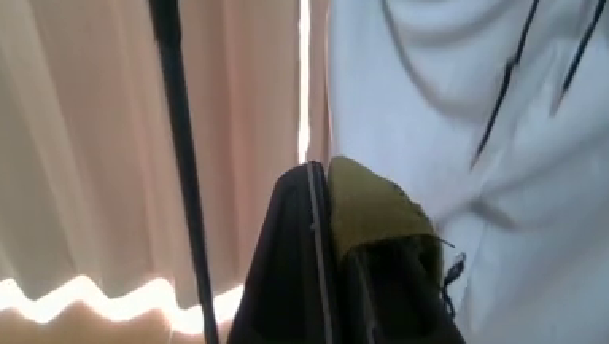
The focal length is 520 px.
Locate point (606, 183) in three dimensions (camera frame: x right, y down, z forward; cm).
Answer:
(25.6, 1.0, 44.5)

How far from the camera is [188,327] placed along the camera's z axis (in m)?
1.109

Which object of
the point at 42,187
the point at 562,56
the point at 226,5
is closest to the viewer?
the point at 562,56

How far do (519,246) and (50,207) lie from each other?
34.32 inches

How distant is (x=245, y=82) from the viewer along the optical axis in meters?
0.849

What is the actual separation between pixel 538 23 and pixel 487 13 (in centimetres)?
5.8

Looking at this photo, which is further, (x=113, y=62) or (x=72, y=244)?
(x=72, y=244)

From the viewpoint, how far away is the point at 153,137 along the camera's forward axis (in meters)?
0.878

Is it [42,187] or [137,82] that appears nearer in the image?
[137,82]

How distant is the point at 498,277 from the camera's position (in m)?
0.594

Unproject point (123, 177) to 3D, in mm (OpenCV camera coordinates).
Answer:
(-337, 10, 952)

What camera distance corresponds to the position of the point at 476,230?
594 mm

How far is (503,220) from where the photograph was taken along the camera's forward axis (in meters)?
0.564

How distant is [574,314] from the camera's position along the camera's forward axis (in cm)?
49.6

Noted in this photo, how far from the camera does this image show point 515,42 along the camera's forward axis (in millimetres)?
470

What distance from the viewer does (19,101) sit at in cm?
86.9

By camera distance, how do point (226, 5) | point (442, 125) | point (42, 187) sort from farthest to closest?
1. point (42, 187)
2. point (226, 5)
3. point (442, 125)

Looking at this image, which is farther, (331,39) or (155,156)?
(155,156)

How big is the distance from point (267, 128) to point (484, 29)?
44.4 cm

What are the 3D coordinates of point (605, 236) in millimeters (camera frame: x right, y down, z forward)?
(264, 57, 459)

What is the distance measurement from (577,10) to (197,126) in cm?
62.3

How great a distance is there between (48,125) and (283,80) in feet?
1.342

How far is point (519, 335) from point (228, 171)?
58.2cm
